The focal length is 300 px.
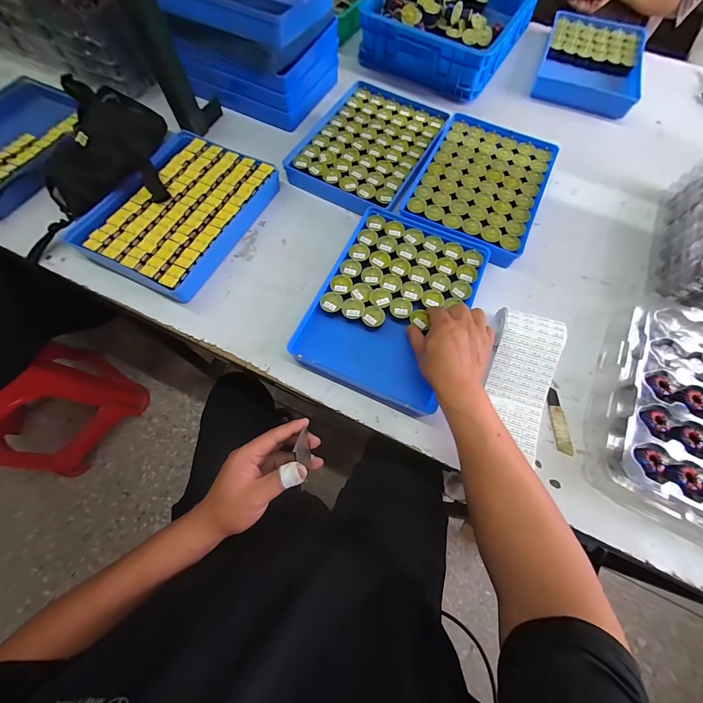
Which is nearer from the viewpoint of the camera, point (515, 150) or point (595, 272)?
point (595, 272)

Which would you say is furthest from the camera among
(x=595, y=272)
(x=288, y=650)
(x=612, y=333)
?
(x=595, y=272)

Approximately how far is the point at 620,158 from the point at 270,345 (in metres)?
0.853

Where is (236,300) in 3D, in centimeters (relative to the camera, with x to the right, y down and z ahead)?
(-19.3, -8.6, 50.7)

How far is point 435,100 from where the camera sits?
74.7cm

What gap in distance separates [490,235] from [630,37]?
0.801 meters

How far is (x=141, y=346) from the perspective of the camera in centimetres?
118.1

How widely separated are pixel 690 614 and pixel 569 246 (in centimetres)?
127.7

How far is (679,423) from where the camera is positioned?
396 millimetres

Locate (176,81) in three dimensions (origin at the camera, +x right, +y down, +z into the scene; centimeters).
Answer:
(-32.2, -49.7, 55.4)

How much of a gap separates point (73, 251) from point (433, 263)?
2.093 feet

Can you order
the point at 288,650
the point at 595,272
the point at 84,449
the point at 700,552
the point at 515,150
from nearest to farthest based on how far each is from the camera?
the point at 288,650, the point at 700,552, the point at 595,272, the point at 515,150, the point at 84,449

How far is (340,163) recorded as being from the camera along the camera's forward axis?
0.594 meters

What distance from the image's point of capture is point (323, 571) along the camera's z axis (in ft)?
1.056

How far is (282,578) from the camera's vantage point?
11.71 inches

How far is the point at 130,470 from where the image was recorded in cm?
110.7

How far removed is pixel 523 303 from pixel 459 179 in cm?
27.4

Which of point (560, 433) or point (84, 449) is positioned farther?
point (84, 449)

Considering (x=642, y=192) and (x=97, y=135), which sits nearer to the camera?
(x=97, y=135)

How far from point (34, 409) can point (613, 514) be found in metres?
1.761

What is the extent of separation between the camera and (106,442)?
1.153 m

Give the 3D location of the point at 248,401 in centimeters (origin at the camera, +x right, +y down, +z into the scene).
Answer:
(-25.1, 12.1, 73.2)

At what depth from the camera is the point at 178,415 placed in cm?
118.7
